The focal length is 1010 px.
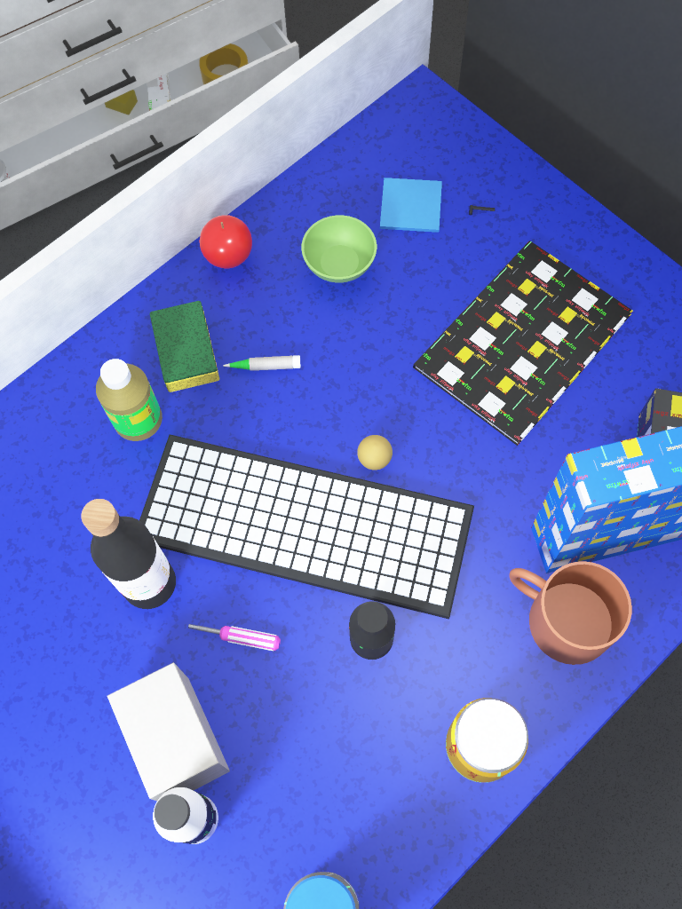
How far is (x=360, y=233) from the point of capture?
1254 millimetres

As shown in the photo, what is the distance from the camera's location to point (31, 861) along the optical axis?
3.301ft

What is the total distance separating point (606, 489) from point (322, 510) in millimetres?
336

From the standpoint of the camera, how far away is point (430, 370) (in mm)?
1193

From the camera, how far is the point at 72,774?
1.037 m

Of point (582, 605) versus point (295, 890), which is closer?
point (295, 890)

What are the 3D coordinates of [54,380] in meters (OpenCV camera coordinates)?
(-0.342, -0.089, 1.209)

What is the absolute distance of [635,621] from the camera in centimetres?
108.5

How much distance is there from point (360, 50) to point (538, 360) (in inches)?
17.54

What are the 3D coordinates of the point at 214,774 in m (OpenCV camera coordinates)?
(-0.125, 0.317, 1.001)

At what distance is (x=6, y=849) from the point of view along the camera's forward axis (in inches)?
39.80

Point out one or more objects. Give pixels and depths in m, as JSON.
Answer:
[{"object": "jar", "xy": [487, 739], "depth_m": 0.950}, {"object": "bowl", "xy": [338, 248], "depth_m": 1.266}]

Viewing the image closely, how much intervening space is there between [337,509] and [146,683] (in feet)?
0.931

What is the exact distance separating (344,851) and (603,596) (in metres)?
0.377

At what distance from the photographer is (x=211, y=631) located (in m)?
1.079

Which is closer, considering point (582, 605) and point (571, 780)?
point (582, 605)

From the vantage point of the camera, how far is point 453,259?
4.140ft

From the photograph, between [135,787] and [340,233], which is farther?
[340,233]
